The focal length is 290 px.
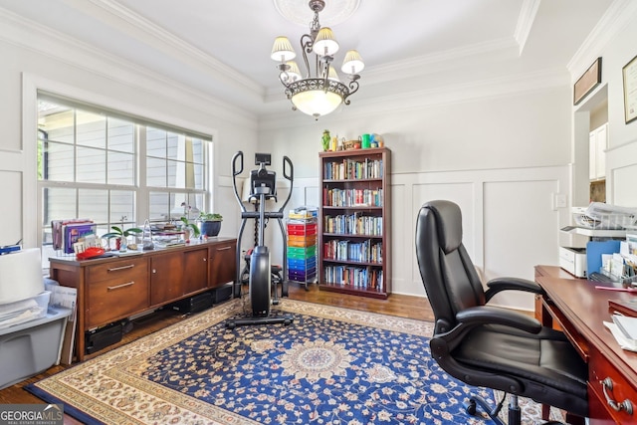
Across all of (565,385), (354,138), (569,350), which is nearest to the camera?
(565,385)

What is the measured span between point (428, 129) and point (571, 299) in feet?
8.60

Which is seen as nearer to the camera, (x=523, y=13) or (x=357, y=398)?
(x=357, y=398)

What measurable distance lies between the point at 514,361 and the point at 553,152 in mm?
2713

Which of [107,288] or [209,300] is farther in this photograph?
[209,300]

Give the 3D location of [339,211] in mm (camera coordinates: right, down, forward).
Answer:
(298, -14, 4094)

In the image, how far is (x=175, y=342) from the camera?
2371mm

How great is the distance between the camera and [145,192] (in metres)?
3.12

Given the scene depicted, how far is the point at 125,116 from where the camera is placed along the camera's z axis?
288 cm

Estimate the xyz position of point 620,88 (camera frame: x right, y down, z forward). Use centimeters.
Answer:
(204, -84, 198)

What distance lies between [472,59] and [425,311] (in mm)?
2601

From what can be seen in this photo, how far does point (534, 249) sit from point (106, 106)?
14.6ft

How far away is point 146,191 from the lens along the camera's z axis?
313 centimetres

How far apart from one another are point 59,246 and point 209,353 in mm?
1444

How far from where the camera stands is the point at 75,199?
2.59 meters

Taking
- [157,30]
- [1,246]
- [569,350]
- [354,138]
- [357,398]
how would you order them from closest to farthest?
[569,350] → [357,398] → [1,246] → [157,30] → [354,138]

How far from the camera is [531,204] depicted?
3082mm

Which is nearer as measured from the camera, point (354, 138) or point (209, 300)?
point (209, 300)

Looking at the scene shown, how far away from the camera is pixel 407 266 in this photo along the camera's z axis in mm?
3678

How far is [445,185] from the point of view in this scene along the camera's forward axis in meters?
3.46

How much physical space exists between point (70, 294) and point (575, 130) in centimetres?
456

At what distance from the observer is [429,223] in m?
1.32

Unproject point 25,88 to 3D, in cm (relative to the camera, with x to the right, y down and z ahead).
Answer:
(-217, -92, 218)
